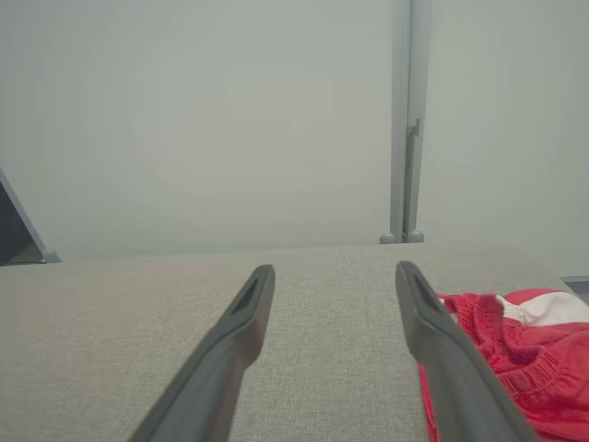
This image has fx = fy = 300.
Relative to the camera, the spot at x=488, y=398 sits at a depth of 2.1 inches.
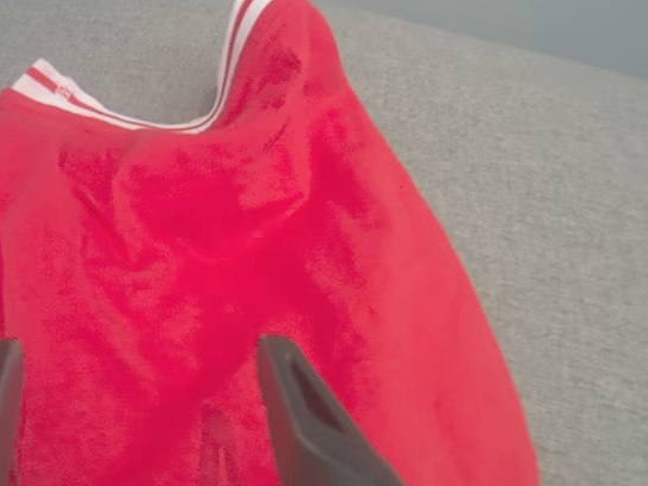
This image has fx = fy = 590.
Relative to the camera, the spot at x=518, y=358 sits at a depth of 8.8 inches.
